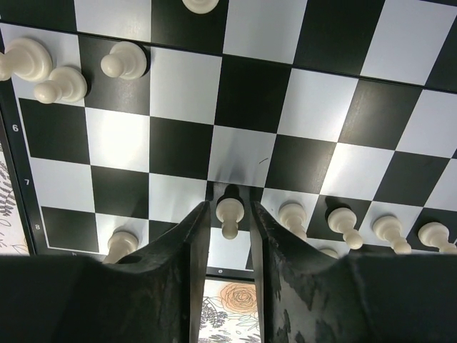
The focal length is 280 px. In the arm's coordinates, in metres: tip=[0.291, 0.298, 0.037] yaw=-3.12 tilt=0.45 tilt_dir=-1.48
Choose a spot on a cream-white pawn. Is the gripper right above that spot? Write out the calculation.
Cream-white pawn: pixel (26, 58)
Spot straight below the gripper: (228, 209)
Error right in the picture ≈ -0.081 m
Error up in the picture ≈ 0.077 m
Picture right, in the arm's axes = (cos(yaw), sin(yaw)) = (cos(-3.12), sin(-3.12)) = (-1.000, -0.022)
Picture up, in the arm's axes = (-sin(yaw), cos(yaw)) = (0.022, -1.000)
Move = error right × picture right + error up × picture up = -0.081 × (-1.000, -0.022) + 0.077 × (0.022, -1.000) = (0.083, -0.075) m
New position = tip + move = (0.291, 0.298) + (0.083, -0.075) = (0.374, 0.223) m
Distance to move = √(0.083² + (-0.075)²) = 0.112 m
Lined up (within 0.02 m)? 0.112 ≥ 0.02, so no
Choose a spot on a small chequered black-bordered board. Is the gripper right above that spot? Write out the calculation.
Small chequered black-bordered board: pixel (318, 103)
Spot straight below the gripper: (228, 209)
Error right in the picture ≈ 0.044 m
Error up in the picture ≈ 0.055 m
Picture right, in the arm's axes = (cos(yaw), sin(yaw)) = (cos(-3.12), sin(-3.12)) = (-1.000, -0.022)
Picture up, in the arm's axes = (-sin(yaw), cos(yaw)) = (0.022, -1.000)
Move = error right × picture right + error up × picture up = 0.044 × (-1.000, -0.022) + 0.055 × (0.022, -1.000) = (-0.043, -0.056) m
New position = tip + move = (0.291, 0.298) + (-0.043, -0.056) = (0.248, 0.242) m
Distance to move = √((-0.043)² + (-0.056)²) = 0.071 m
Lined up (within 0.02 m)? 0.071 ≥ 0.02, so no
